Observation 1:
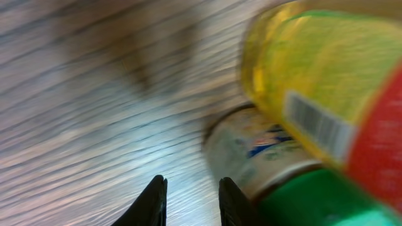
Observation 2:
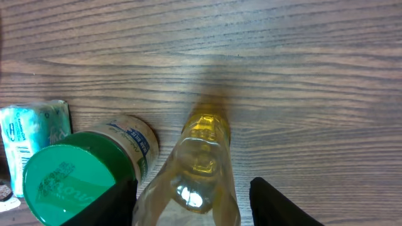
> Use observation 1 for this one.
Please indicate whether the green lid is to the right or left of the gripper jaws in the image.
right
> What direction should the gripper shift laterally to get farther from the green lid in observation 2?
right
